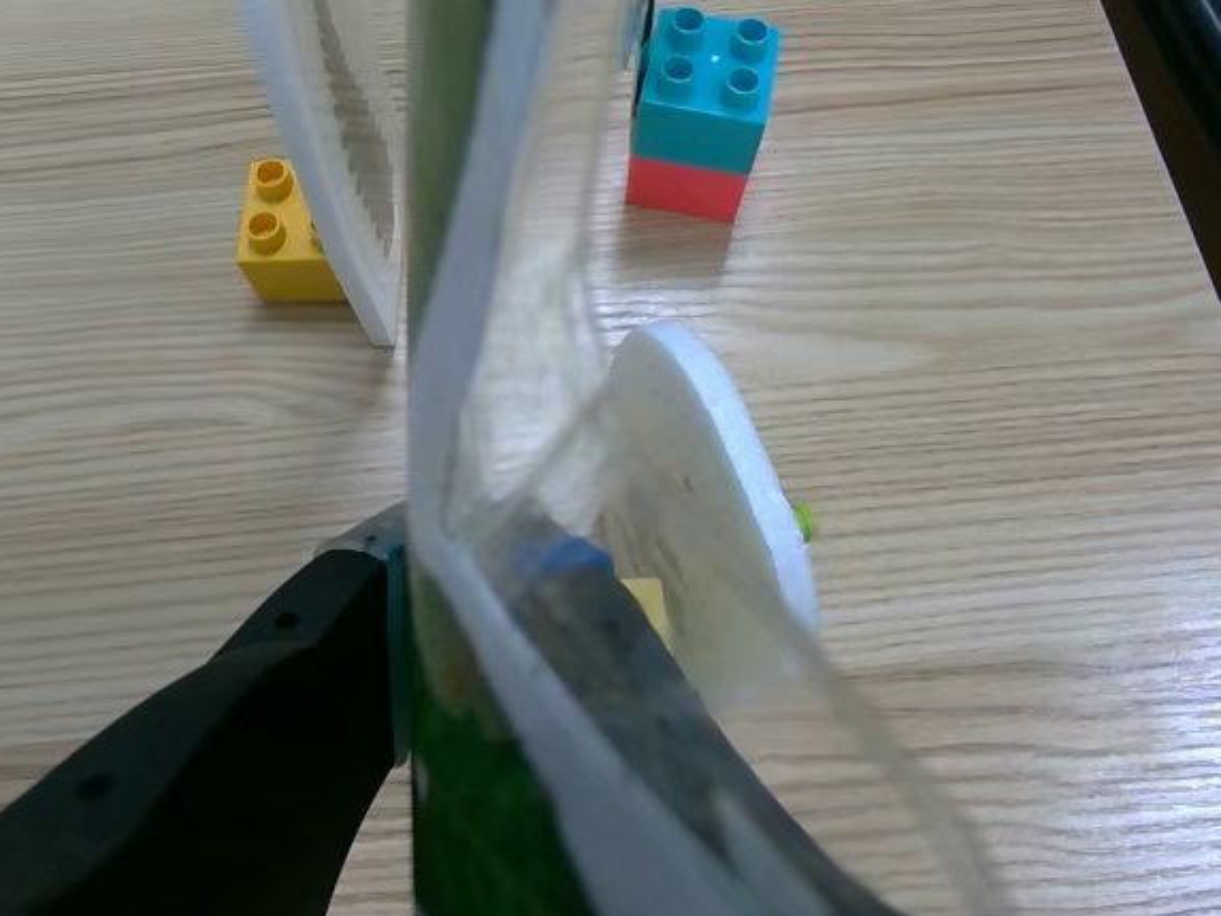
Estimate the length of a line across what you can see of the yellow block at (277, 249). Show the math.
Physical size ≈ 3.6 cm
Edges: (248, 175), (299, 302)
Apparent size = √((299 - 248)² + (302 - 175)²) = 137 px
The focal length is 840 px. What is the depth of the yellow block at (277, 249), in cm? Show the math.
Distance = focal length · physical size / apparent size = 840 · 3.6 / 137 = 22.1 cm
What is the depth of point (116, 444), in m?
0.217
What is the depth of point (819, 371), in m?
0.229
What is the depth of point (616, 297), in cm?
22.9
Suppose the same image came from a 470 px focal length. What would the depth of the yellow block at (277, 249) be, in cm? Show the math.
Distance = focal length · physical size / apparent size = 470 · 3.6 / 137 = 12.4 cm
